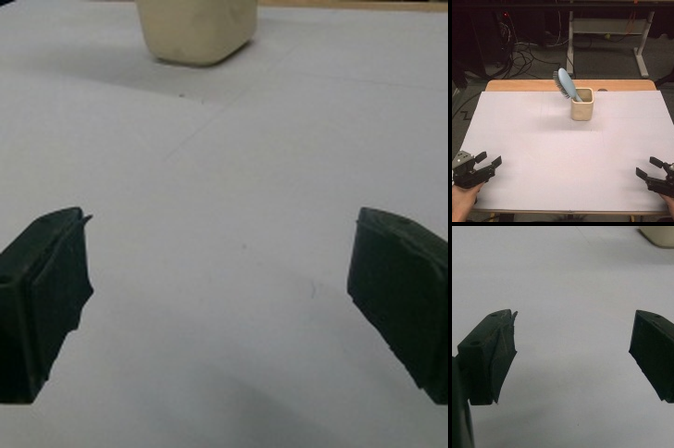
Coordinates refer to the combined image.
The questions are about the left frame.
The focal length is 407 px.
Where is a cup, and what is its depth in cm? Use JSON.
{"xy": [197, 29], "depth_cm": 30.5}
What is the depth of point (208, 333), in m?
0.149
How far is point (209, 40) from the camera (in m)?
0.311
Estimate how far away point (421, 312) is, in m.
0.077
